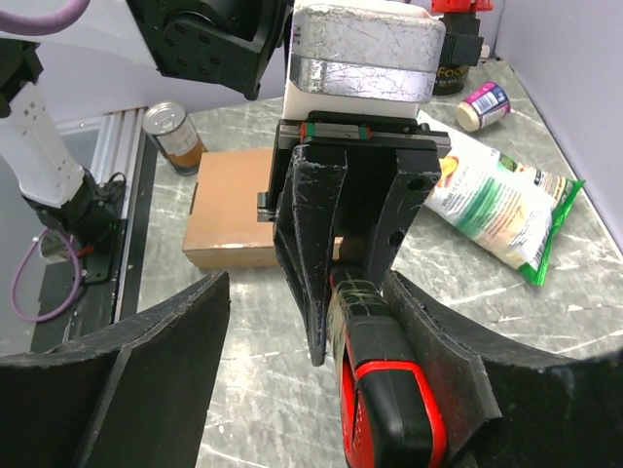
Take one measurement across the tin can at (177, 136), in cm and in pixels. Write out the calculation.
Physical size ~ 6.6 cm
Endpoints: (160, 148), (193, 126)
Size in the image = sqrt((193 - 160)**2 + (148 - 126)**2) = 40 px
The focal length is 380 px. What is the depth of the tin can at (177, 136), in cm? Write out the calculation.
Depth = focal length * physical size / size in the image = 380 * 6.6 / 40 = 62.7 cm
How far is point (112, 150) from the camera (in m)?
0.751
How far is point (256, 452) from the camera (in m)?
0.463
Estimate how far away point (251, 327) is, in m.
0.544
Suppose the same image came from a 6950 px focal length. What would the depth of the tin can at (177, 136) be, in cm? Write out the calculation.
Depth = focal length * physical size / size in the image = 6950 * 6.6 / 40 = 1146.8 cm
